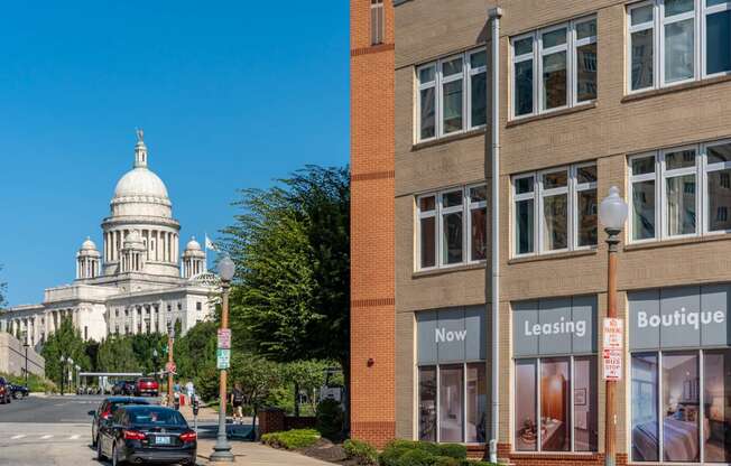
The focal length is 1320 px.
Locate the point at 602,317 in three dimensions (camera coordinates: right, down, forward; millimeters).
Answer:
(4990, 1781, 27875)

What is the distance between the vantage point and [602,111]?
1116 inches

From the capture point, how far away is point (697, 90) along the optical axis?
1040 inches

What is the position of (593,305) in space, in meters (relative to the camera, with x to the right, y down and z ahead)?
(4.88, 1.55, 28.33)

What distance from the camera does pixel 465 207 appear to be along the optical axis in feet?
104

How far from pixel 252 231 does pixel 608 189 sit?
16.7m

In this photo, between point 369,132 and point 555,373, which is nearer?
point 555,373

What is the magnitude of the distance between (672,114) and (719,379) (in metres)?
5.40

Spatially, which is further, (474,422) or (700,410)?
(474,422)

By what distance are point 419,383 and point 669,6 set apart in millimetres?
11339

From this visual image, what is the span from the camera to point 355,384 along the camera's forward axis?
1345 inches

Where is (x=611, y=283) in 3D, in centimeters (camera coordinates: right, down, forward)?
(372, 77, 2002)

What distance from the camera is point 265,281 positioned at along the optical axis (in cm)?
3975

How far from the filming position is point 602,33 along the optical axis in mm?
28266

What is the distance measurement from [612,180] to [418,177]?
6.48 m

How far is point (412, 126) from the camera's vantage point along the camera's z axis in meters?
33.6

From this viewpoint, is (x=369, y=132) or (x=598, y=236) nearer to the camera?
(x=598, y=236)

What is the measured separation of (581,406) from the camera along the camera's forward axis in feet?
93.0

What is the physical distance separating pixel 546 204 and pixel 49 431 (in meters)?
25.6

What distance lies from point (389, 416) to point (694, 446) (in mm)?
9473

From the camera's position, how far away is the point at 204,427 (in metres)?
52.3
